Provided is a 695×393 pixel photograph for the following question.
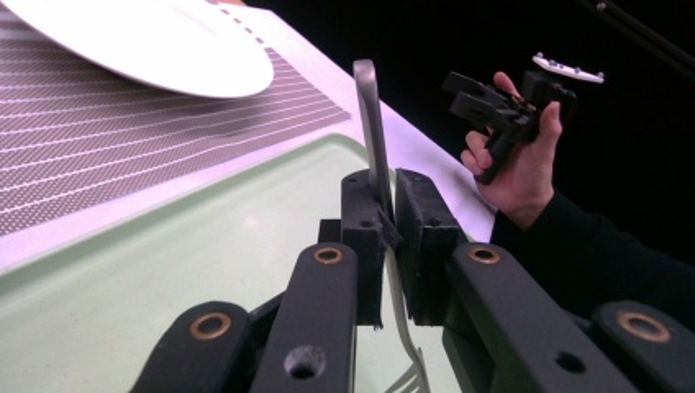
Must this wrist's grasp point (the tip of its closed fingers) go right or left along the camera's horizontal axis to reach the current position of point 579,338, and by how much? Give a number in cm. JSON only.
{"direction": "right", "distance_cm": 2.4}

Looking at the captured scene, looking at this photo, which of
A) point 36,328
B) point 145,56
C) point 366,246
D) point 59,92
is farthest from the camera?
point 145,56

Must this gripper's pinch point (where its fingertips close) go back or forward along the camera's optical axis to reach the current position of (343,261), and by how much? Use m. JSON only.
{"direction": "back", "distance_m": 0.042}

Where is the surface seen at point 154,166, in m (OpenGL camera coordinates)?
(-0.128, 0.020, -0.235)

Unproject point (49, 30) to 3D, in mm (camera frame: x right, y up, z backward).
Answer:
(-186, 104, -221)

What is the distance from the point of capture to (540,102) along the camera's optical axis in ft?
1.33

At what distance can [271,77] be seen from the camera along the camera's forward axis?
33.7 centimetres

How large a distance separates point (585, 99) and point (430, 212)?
1096 millimetres

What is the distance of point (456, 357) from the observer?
7.5cm

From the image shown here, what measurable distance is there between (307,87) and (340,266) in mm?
426

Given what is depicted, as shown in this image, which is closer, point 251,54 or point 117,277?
point 117,277

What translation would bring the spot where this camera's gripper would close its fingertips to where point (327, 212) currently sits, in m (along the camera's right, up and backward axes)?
(-0.026, -0.005, -0.180)

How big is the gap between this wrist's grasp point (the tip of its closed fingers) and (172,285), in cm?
12.7

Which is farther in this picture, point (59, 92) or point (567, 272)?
point (567, 272)

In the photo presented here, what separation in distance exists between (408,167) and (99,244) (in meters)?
0.35

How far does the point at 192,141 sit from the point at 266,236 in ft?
0.33

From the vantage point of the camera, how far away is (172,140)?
261 millimetres

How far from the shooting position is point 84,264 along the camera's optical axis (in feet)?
0.55

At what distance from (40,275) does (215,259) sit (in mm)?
78

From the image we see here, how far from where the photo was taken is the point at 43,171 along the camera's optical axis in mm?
192

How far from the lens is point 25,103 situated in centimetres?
21.5

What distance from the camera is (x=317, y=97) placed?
0.46 meters

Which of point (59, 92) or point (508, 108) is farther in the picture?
point (508, 108)

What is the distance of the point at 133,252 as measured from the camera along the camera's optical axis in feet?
0.60

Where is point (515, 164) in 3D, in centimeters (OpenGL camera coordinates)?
(20.4, 3.9, -43.1)

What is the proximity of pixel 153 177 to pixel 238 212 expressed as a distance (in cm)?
5.8

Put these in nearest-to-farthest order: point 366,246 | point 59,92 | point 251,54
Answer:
point 366,246 → point 59,92 → point 251,54
